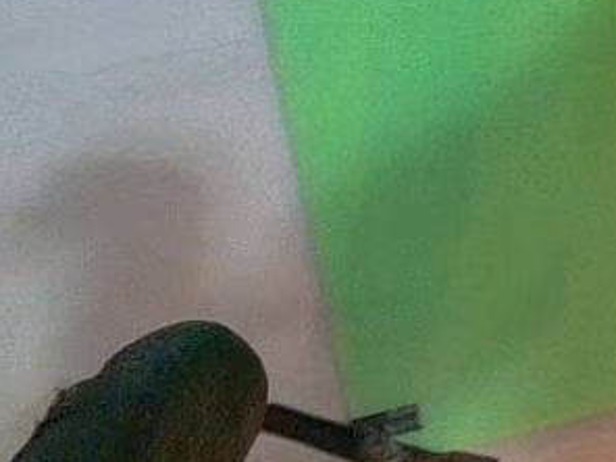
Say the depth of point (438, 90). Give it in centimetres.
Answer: 30.0 cm
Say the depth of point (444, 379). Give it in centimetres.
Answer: 37.2 cm
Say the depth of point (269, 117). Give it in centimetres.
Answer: 29.7 cm
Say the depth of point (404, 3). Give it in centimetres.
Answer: 28.2 cm
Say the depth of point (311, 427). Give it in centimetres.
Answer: 37.3 cm
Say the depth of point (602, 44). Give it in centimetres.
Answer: 29.9 cm
